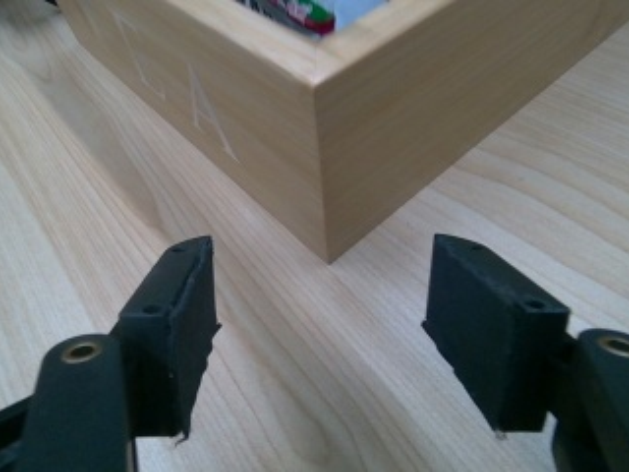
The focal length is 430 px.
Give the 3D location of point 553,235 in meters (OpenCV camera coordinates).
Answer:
(0.085, 0.000, 0.159)

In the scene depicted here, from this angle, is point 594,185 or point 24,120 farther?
point 24,120

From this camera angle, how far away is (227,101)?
139mm

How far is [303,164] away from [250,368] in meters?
0.068

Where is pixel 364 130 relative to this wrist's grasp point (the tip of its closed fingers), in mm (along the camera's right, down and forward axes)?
(13, -36, 10)

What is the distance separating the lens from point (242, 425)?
5.06 inches

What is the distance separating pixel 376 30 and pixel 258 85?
3.4cm

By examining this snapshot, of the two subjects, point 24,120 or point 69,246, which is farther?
point 24,120

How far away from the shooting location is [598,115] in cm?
19.1

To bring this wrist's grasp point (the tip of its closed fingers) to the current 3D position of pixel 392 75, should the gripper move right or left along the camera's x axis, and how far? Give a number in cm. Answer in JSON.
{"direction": "right", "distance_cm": 1.9}

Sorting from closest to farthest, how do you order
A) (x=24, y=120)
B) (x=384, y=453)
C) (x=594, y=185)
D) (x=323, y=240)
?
(x=384, y=453)
(x=323, y=240)
(x=594, y=185)
(x=24, y=120)

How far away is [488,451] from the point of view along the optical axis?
0.121 meters

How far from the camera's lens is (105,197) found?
0.185m

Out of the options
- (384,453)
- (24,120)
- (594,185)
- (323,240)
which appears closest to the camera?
(384,453)

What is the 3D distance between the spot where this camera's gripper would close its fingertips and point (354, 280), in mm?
44

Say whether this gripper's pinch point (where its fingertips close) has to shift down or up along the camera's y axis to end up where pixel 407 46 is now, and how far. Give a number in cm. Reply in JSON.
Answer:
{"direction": "up", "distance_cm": 5.6}

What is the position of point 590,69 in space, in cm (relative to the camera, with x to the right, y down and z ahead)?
(13.0, -7.8, 20.9)

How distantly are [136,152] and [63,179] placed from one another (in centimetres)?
3.6

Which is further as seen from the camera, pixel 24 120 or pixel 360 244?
pixel 24 120

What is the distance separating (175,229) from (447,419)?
0.394 ft

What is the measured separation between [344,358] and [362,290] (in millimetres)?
25

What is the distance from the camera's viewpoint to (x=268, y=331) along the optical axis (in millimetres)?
145

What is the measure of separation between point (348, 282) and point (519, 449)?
6.9cm

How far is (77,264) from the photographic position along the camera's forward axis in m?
0.166

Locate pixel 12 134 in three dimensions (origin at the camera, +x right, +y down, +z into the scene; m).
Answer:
(-0.161, -0.054, 0.216)

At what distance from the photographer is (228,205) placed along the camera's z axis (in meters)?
0.178

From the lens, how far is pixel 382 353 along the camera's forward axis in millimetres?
138
